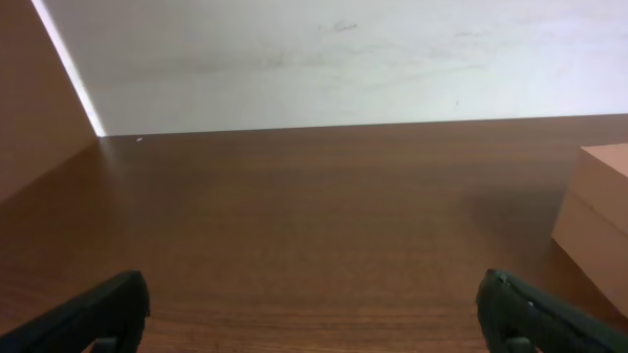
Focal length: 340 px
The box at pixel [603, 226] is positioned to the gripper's right.
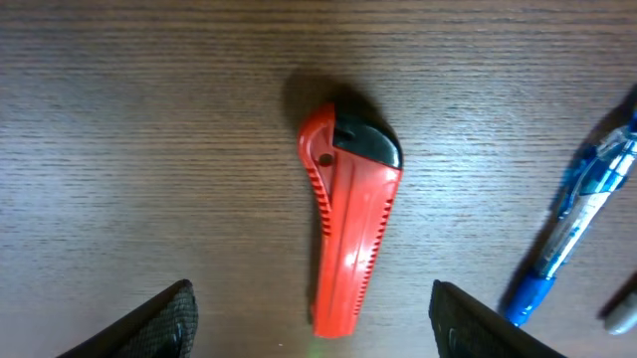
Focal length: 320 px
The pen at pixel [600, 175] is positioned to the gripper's right.
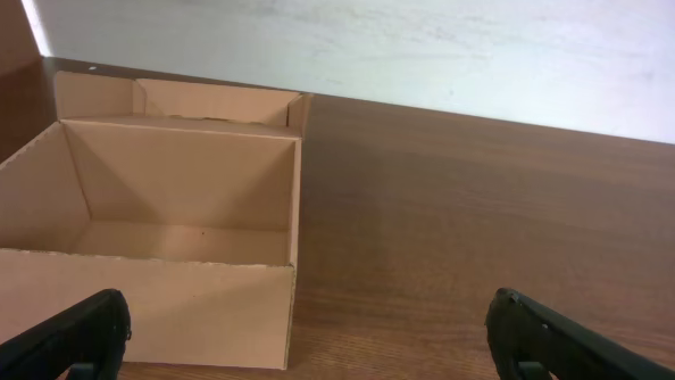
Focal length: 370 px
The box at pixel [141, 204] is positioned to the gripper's left.
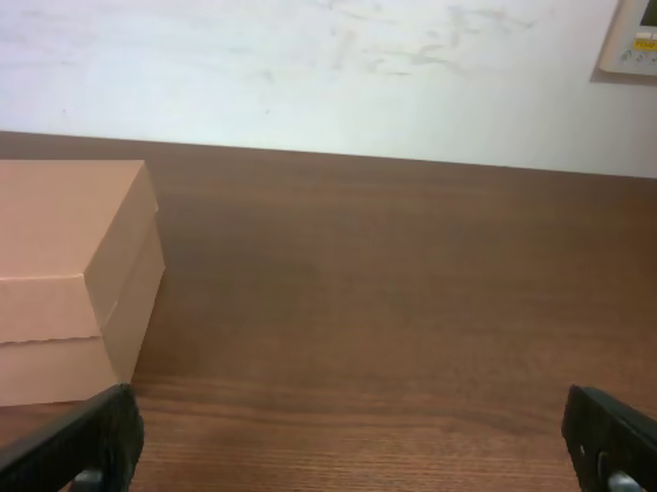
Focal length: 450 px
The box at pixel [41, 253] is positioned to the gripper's left.
